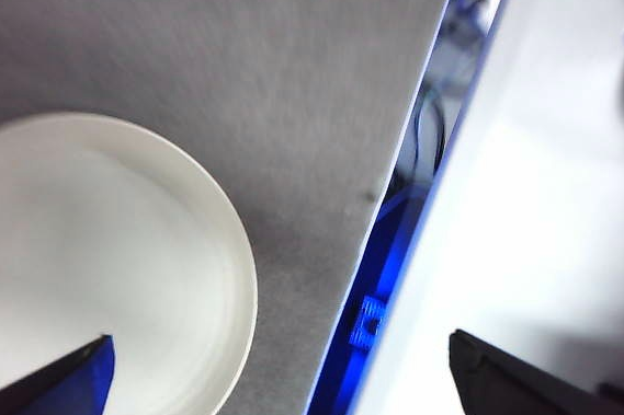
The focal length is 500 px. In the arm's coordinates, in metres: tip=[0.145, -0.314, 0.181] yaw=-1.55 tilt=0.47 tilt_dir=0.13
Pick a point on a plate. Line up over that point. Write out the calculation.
Plate: at (76, 228)
Where the gripper would land: (301, 329)
Error right in the image ≈ -0.131 m
Error up in the image ≈ 0.060 m
Image right, in the arm's axes = (cos(yaw), sin(yaw)) = (cos(-1.55), sin(-1.55)) = (0.021, -1.000)
Image up, in the arm's axes = (-sin(yaw), cos(yaw)) = (1.000, 0.021)
Move = error right × image right + error up × image up = -0.131 × (0.021, -1.000) + 0.060 × (1.000, 0.021) = (0.057, 0.132) m
Target = tip + move = (0.145, -0.314) + (0.057, 0.132) = (0.202, -0.182) m
Length of the move = √(0.057² + 0.132²) = 0.144 m
Lined up to begin with (within 0.02 m)? 0.144 ≥ 0.02, so no
